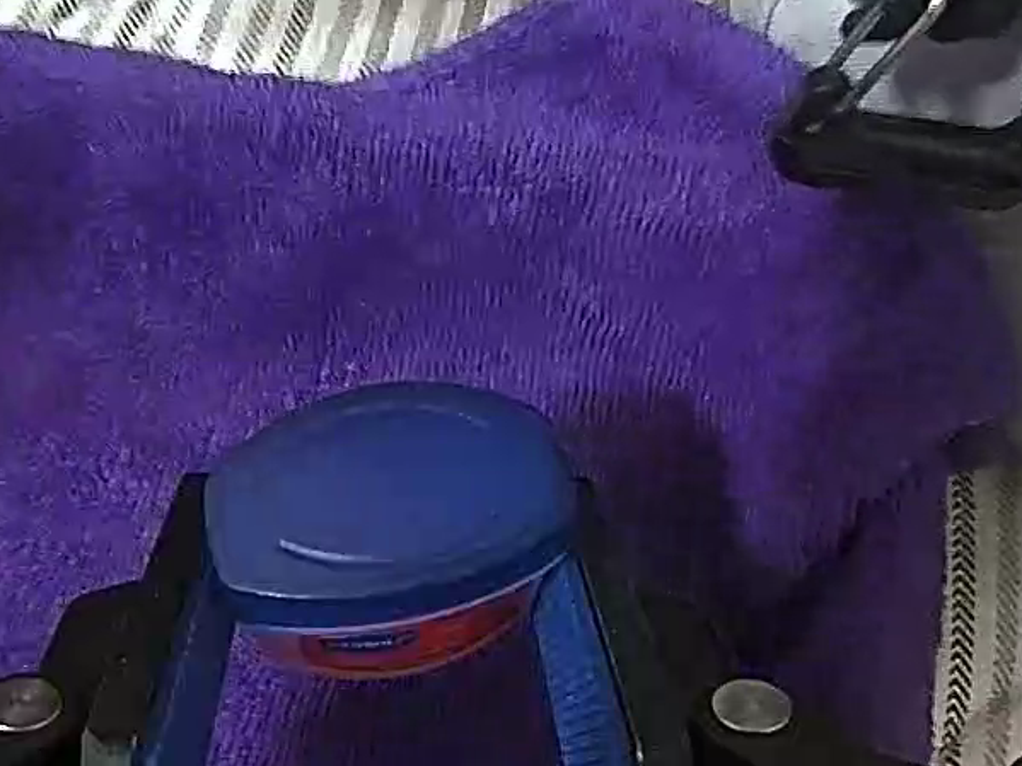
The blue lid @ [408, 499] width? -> 3.6 centimeters
